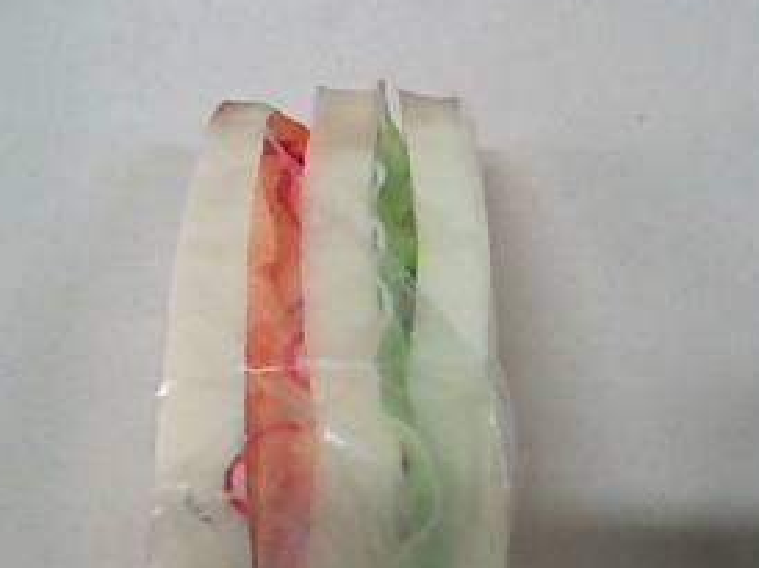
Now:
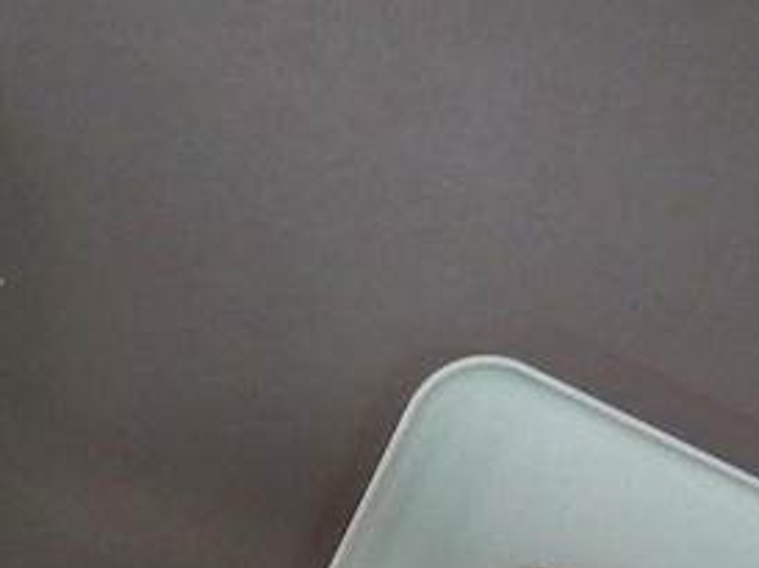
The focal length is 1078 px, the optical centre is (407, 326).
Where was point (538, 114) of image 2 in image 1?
out of view
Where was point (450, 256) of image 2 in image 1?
out of view
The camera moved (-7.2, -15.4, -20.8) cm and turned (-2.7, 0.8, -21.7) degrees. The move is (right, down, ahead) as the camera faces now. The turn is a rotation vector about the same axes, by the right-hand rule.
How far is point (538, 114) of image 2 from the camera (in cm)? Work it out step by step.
Same point in image 1: out of view, so can't triangulate
Depth by eye ≈ 42.4 cm
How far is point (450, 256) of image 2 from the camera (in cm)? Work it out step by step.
Same point in image 1: out of view, so can't triangulate
Depth by eye ≈ 42.8 cm
